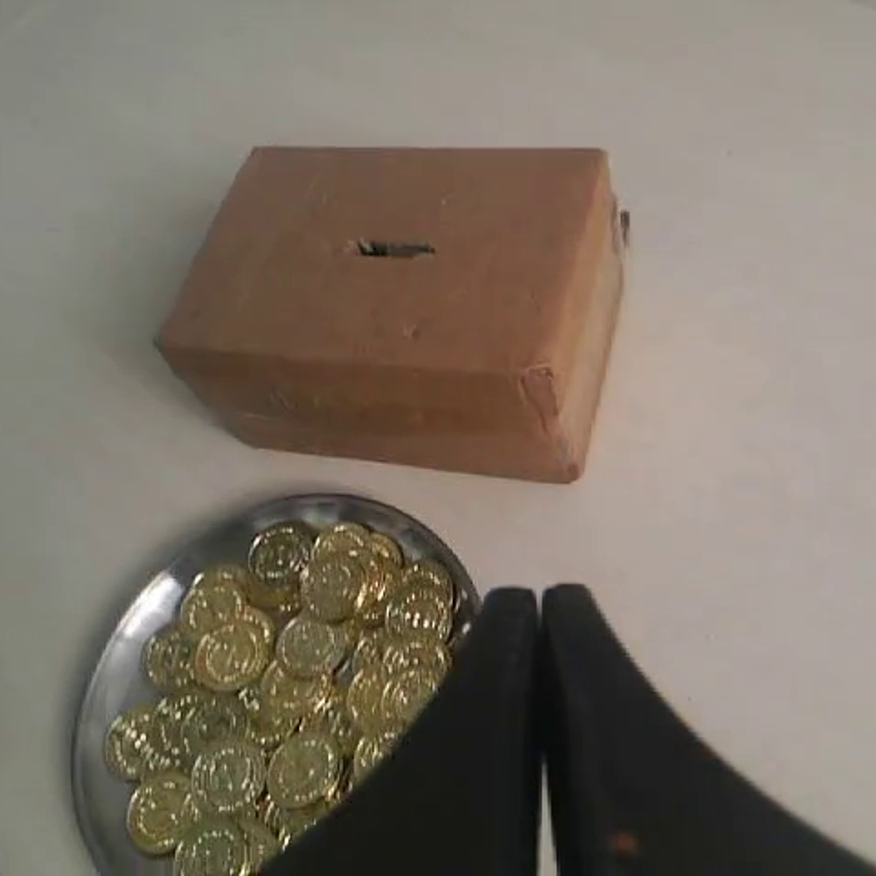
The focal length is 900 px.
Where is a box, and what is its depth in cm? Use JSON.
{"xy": [420, 311], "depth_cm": 39.4}
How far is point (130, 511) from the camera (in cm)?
50.0
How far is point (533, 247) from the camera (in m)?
0.398
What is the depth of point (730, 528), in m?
0.420
